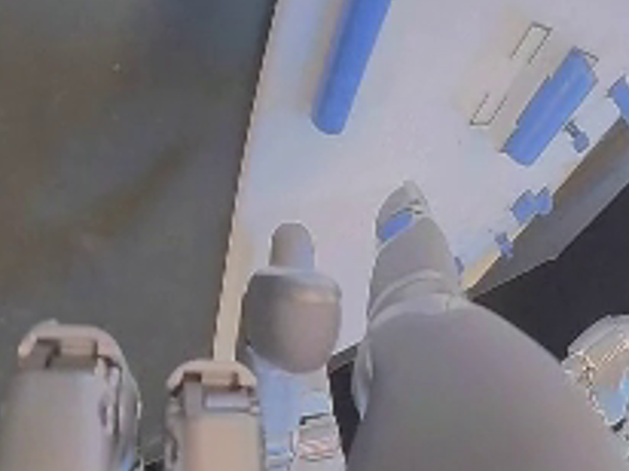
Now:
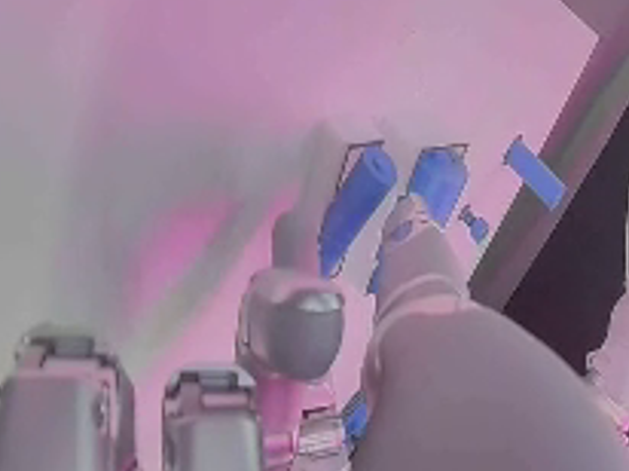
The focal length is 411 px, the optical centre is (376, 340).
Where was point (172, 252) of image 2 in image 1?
[409, 50]
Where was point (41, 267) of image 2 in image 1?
[340, 15]
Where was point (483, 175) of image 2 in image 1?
[595, 97]
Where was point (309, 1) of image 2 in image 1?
out of view
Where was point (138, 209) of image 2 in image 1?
[407, 7]
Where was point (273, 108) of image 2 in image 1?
out of view
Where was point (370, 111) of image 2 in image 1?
[543, 8]
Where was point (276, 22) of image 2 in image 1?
out of view
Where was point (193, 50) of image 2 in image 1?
out of view
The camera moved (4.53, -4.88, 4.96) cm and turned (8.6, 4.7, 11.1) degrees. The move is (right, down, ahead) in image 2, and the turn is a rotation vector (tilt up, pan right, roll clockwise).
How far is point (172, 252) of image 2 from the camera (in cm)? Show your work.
Match in image 1: (409, 50)
Lens distortion: too large to triangulate
Estimated depth ~ 11.3 cm
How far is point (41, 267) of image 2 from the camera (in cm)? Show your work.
Match in image 1: (340, 15)
Lens distortion: too large to triangulate
Estimated depth ~ 8.0 cm
